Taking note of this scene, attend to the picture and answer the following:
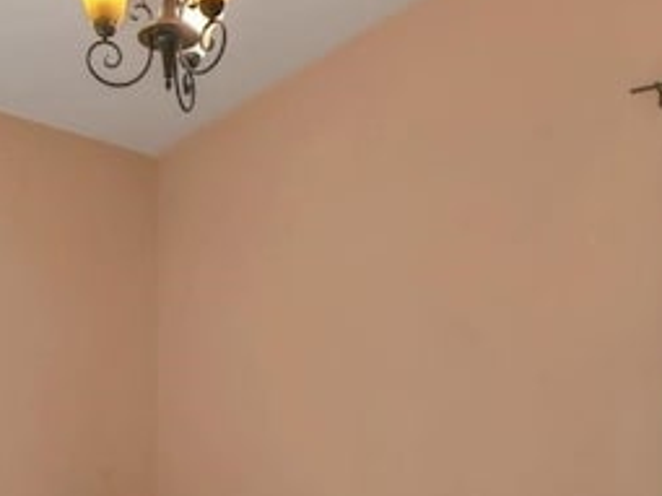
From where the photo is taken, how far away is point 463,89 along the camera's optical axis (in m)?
3.87

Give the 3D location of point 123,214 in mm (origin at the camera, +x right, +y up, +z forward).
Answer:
(-1194, 198, 4545)

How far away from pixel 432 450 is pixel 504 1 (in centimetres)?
196

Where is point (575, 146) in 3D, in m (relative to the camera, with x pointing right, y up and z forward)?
(0.93, 0.38, 3.60)

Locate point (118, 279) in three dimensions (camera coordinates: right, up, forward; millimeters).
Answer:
(-1210, -169, 4459)

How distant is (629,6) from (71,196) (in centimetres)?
264

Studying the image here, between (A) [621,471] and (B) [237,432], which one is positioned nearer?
(A) [621,471]

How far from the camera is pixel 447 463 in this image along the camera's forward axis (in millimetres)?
3697

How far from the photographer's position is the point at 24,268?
3.89 meters

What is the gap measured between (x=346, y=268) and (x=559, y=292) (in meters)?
0.98

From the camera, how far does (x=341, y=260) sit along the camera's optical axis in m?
4.08

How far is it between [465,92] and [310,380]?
1507 millimetres

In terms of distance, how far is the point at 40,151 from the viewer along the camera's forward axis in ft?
13.3

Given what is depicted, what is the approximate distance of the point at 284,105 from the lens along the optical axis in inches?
171

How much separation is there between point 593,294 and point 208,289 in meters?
1.97

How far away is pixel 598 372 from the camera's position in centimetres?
344

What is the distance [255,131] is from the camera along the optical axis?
4.43m

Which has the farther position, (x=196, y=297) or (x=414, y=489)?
(x=196, y=297)

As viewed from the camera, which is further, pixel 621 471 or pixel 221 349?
pixel 221 349

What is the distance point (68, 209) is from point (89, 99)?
597 mm

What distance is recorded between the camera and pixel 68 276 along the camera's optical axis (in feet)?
13.6
